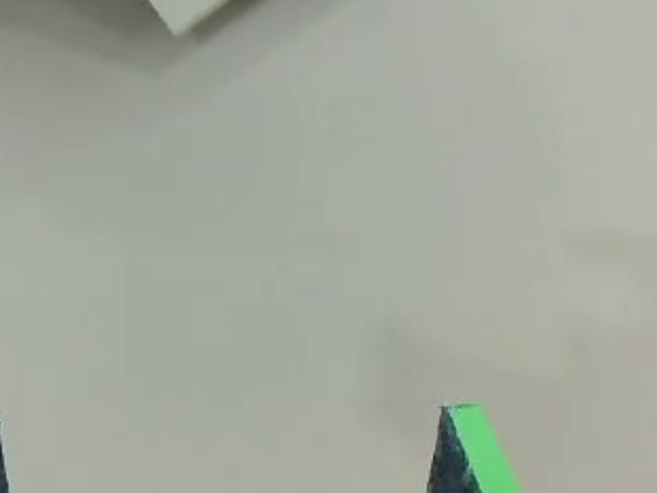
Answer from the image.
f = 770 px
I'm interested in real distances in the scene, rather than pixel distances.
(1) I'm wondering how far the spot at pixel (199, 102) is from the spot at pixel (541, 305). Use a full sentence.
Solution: The straight-line distance between the spot at pixel (541, 305) and the spot at pixel (199, 102) is 20.2 centimeters.
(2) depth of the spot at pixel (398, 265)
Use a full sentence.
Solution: The camera is separated from the spot at pixel (398, 265) by 37.6 centimeters.
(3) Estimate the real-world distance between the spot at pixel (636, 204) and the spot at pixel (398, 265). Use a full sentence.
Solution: A straight line from the spot at pixel (636, 204) to the spot at pixel (398, 265) would be 13.9 centimeters long.
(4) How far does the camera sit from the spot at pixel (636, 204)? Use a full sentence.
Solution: The camera is separated from the spot at pixel (636, 204) by 39.4 centimeters.
